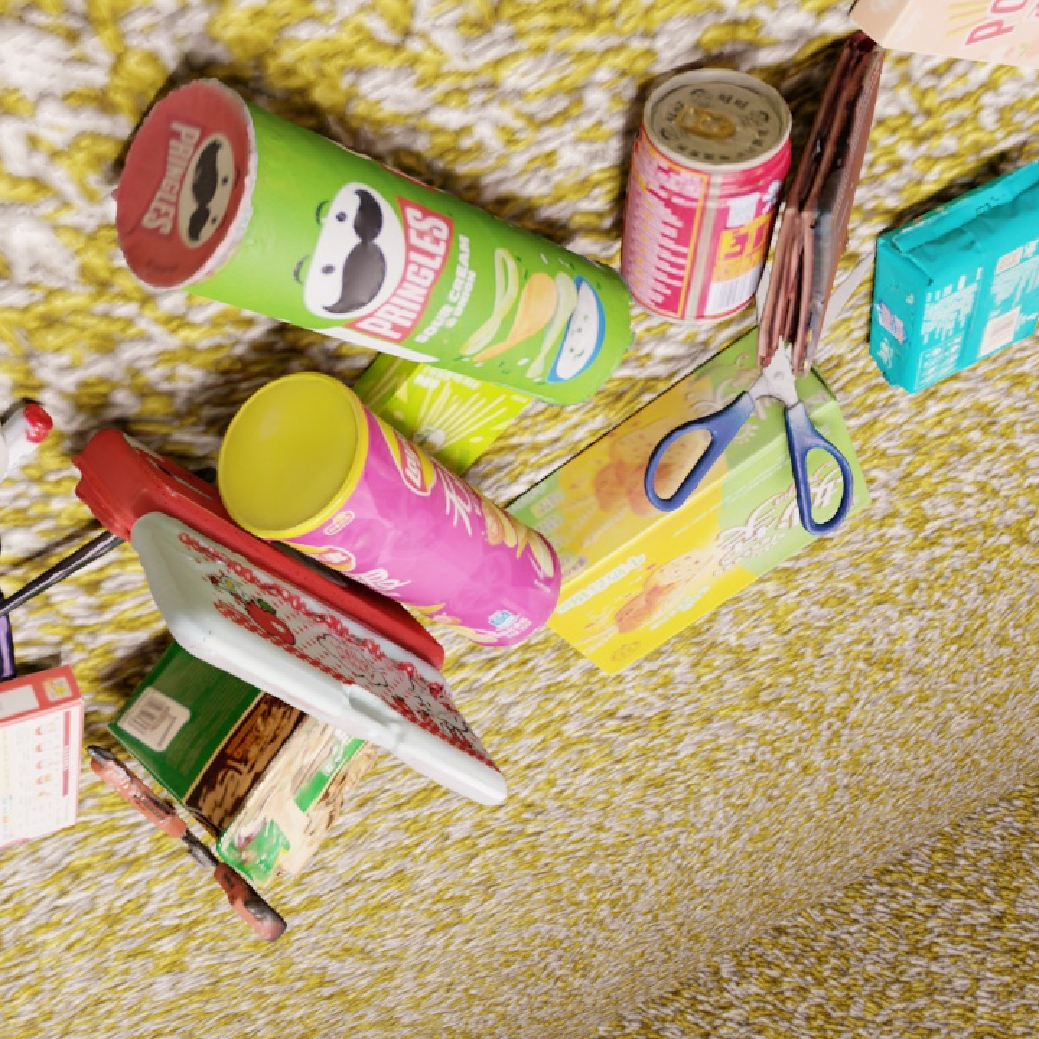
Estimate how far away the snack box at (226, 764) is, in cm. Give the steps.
Edges: (130, 696), (332, 826)
Physical size across the line of sight: about 12.9 cm
Size in the image = sqrt((332 - 130)^2 + (826 - 696)^2) = 240 px
Focal length: about 1320 px
Depth = focal length * physical size / size in the image = 1320 * 12.9 / 240 = 71.0 cm
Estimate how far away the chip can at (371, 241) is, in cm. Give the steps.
Edges: (126, 155), (606, 380)
Physical size across the line of sight: about 21.0 cm
Size in the image = sqrt((606 - 126)^2 + (380 - 155)^2) = 530 px
Depth = focal length * physical size / size in the image = 1320 * 21.0 / 530 = 52.3 cm
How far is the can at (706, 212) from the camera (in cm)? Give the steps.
Edges: (735, 70), (669, 319)
Physical size across the line of sight: about 11.2 cm
Size in the image = sqrt((735 - 669)^2 + (319 - 70)^2) = 258 px
Depth = focal length * physical size / size in the image = 1320 * 11.2 / 258 = 57.3 cm
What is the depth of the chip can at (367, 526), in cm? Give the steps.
Edges: (231, 424), (560, 589)
Physical size across the line of sight: about 17.3 cm
Size in the image = sqrt((560 - 231)^2 + (589 - 424)^2) = 368 px
Depth = focal length * physical size / size in the image = 1320 * 17.3 / 368 = 62.1 cm
